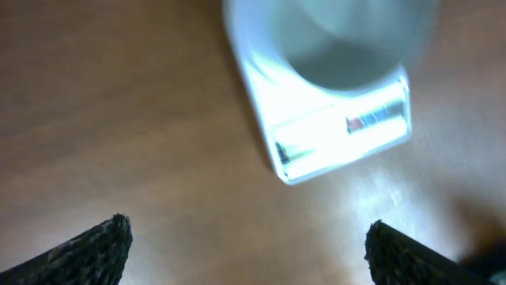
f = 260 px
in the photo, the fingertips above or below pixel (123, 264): above
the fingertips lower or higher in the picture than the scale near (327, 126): lower
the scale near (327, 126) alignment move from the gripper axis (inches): 3 right / 1 down
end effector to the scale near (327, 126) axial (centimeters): 17
